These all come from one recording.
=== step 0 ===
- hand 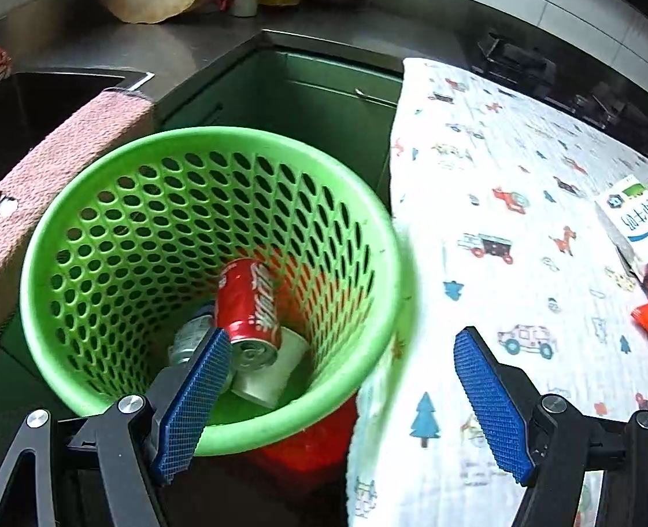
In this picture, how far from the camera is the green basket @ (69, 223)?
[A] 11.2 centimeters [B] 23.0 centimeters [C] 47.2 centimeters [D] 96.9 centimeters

B

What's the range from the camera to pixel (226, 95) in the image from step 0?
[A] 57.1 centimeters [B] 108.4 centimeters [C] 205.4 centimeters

A

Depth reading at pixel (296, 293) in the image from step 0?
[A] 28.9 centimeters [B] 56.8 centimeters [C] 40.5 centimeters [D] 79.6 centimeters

C

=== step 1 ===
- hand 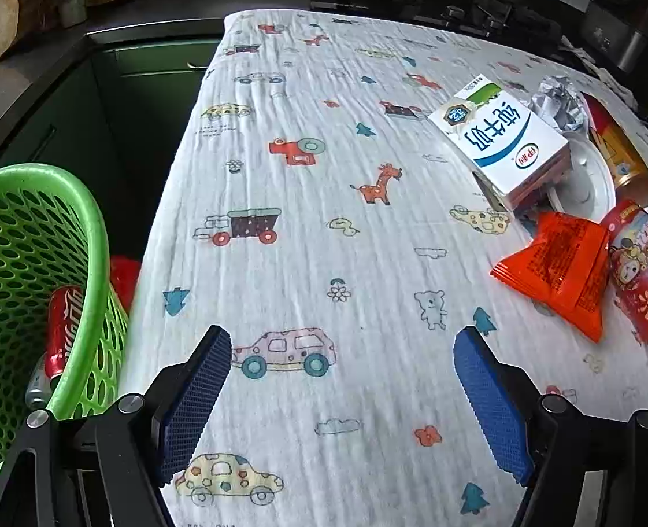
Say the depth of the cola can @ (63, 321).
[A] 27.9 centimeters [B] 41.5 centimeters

A

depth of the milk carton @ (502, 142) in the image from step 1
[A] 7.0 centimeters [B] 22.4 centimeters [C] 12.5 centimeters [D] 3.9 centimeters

B

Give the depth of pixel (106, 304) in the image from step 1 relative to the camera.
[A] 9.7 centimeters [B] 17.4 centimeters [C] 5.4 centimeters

B

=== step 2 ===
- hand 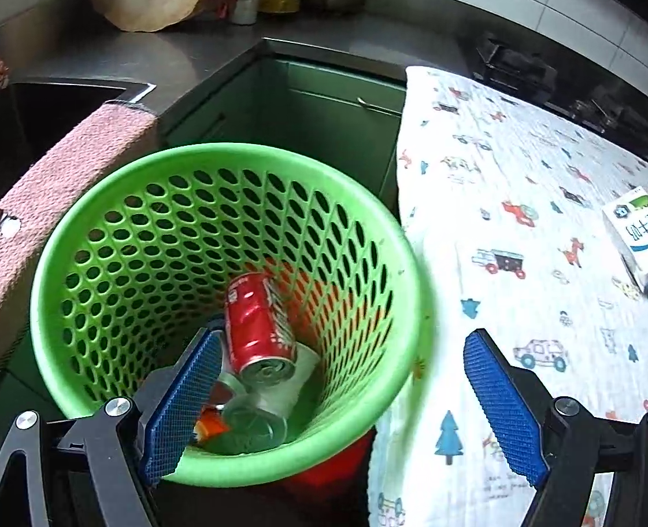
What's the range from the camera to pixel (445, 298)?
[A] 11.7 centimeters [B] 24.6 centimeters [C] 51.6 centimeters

B

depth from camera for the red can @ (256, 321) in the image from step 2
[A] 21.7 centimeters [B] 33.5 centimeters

B

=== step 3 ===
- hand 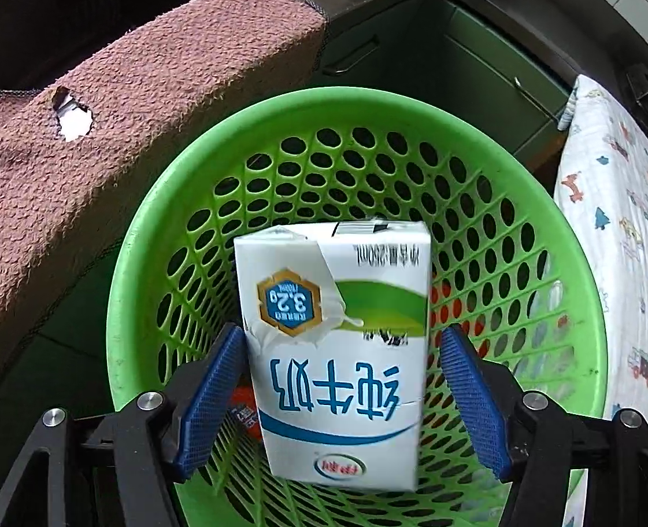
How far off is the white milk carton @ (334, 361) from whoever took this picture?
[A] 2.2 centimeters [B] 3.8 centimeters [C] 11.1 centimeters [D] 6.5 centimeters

C

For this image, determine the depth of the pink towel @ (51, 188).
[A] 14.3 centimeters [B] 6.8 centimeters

A

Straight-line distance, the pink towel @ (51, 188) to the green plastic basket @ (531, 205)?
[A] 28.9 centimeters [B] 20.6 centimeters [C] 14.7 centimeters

A

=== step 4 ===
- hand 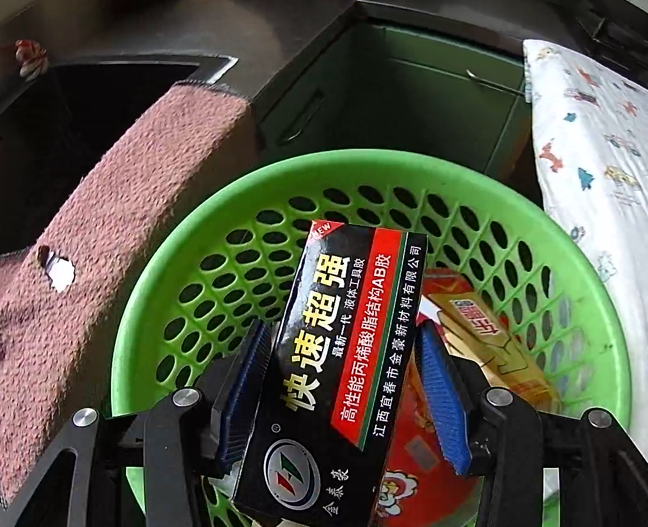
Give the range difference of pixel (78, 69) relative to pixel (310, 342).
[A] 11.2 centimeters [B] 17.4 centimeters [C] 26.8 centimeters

C

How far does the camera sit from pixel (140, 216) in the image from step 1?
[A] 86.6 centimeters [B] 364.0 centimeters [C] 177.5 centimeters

A

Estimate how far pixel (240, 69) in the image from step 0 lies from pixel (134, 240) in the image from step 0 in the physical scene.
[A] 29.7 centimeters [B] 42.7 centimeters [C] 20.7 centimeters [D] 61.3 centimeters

B

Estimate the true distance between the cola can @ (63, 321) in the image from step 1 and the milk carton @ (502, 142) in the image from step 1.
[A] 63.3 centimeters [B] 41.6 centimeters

B

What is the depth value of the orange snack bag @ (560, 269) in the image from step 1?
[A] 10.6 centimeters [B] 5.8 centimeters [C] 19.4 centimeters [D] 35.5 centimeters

C

